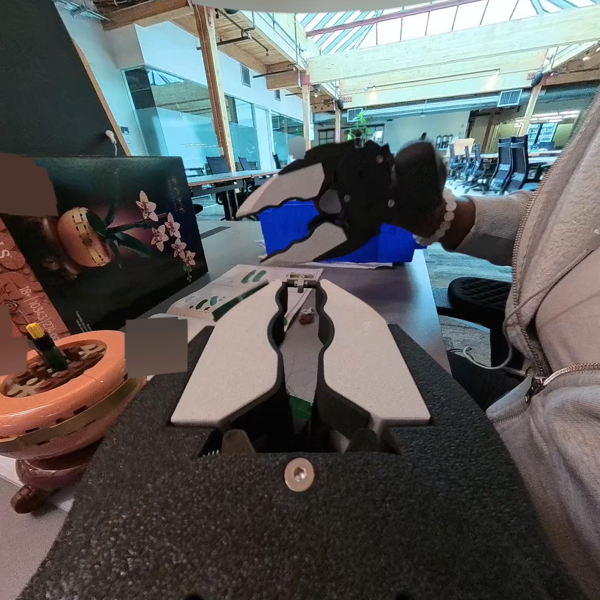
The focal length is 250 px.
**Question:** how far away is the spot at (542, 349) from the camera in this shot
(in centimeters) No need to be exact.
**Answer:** 21 centimeters

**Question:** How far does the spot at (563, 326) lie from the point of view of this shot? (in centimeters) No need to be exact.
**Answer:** 18 centimeters

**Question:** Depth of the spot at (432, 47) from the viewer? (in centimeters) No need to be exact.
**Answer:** 497 centimeters

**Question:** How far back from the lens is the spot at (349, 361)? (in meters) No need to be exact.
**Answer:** 0.08 meters

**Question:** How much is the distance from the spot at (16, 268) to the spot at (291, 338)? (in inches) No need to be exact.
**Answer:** 10 inches

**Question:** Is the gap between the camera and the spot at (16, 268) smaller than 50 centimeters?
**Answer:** yes

